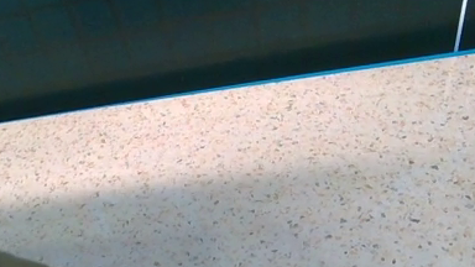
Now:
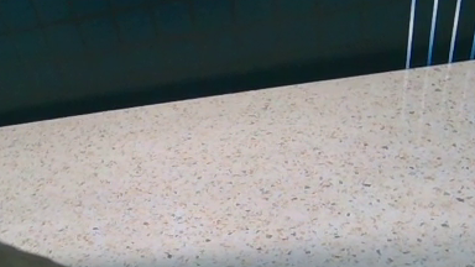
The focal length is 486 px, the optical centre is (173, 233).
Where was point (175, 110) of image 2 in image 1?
[184, 108]
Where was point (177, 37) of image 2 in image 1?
[185, 21]
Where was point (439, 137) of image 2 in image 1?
out of view
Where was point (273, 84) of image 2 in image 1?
[297, 72]
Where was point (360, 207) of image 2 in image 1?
[408, 251]
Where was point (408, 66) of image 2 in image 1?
[458, 48]
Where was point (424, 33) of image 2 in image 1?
out of view
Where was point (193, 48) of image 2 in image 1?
[204, 33]
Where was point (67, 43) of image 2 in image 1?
[57, 31]
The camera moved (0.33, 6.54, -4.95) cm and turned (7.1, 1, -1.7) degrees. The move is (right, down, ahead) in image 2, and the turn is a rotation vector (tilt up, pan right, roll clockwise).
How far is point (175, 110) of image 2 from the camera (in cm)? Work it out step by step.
Match in image 1: (184, 108)
Lens distortion: small
Without the rotation = (184, 108) rotated by (-7.1, -1, 1.7) degrees = (178, 171)
Parallax in y = 171 - 110 = 61 px
Pixels from centre = 171 - 233 = -62 px
Depth = (focal length * move down - pixels from centre * move ahead) / parallax = (486 * 6.54 - (-62) * (-4.95)) / 61 = (3178.44 - 306.9) / 61 = 2871.54 / 61 = 47.1 cm
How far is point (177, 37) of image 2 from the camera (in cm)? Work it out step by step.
Match in image 1: (185, 21)
Lens distortion: small
Without the rotation = (185, 21) rotated by (-7.1, -1, 1.7) degrees = (181, 90)
Parallax in y = 90 - 37 = 53 px
Pixels from centre = 90 - 233 = -143 px
Depth = (focal length * move down - pixels from centre * move ahead) / parallax = (486 * 6.54 - (-143) * (-4.95)) / 53 = (3178.44 - 707.85) / 53 = 2470.59 / 53 = 46.6 cm
